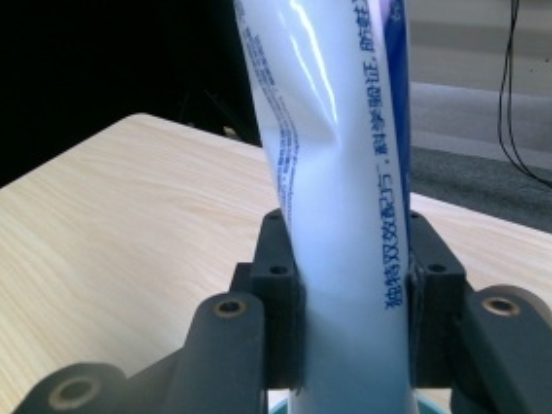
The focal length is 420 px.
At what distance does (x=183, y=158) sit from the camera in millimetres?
498

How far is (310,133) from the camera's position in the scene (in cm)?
7.1

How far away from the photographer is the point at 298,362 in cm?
7.6

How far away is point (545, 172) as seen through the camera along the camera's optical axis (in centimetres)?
131.6

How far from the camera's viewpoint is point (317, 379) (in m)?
0.075

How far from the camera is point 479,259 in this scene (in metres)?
0.294

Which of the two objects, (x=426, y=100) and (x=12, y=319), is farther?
(x=426, y=100)

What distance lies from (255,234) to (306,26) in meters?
0.308

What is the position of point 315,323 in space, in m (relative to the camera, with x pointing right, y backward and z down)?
(0.007, -0.075, 0.021)

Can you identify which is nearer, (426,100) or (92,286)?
(92,286)

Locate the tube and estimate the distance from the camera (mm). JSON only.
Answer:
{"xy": [343, 175], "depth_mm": 70}

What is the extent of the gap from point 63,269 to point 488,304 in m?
0.396

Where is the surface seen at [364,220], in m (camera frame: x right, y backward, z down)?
(0.015, -0.071, 0.002)

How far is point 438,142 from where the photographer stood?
5.020 ft

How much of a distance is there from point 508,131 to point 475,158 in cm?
15.3

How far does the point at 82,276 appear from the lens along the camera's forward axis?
377mm

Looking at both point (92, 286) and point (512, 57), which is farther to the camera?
point (512, 57)

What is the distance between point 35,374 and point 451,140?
1.474 meters
